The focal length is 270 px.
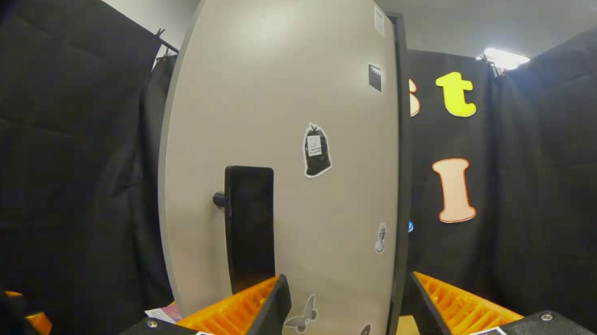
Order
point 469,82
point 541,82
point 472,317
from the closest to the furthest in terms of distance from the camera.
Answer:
point 472,317 < point 541,82 < point 469,82

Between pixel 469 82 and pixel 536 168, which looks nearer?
pixel 536 168

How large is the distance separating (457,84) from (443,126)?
12.02 inches

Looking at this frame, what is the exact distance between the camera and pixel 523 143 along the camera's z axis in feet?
2.623

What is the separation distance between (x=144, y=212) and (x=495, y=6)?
10.098 ft

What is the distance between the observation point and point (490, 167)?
91.1cm

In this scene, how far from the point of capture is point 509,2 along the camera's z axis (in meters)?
1.240

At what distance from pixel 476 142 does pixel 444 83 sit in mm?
373

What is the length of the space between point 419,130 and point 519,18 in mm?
2083

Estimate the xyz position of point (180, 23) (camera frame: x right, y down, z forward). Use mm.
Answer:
(-1335, -1663, 2119)

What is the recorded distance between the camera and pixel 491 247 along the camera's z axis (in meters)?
0.837

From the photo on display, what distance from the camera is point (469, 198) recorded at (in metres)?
0.895

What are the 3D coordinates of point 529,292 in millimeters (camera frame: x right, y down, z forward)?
(839, 569, 569)

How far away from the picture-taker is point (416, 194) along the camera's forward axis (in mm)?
936

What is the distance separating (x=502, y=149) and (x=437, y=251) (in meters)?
0.612

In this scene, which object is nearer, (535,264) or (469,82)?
(535,264)

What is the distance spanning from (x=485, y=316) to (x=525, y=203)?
42.04 inches

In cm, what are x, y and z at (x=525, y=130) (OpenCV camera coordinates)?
(97.4, -18.6, 79.2)

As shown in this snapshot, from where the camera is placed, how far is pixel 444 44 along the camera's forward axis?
204.7cm

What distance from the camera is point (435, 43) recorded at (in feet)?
6.832

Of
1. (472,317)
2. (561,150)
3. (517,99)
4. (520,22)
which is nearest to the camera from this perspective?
(472,317)

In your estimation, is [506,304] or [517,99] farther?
[517,99]

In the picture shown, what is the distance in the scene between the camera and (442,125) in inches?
39.26
